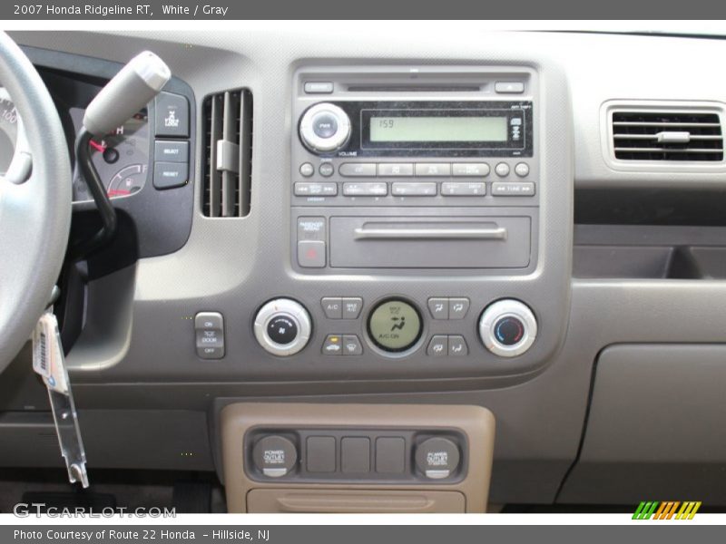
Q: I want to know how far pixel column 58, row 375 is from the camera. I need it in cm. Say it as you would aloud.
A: ninety-three centimetres
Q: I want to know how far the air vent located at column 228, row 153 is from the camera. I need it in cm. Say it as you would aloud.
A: one hundred centimetres
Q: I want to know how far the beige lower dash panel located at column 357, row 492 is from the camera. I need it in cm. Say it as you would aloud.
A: one hundred six centimetres
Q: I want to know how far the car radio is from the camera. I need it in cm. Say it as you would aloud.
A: one hundred centimetres
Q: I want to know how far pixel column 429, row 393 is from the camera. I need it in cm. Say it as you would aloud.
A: one hundred four centimetres
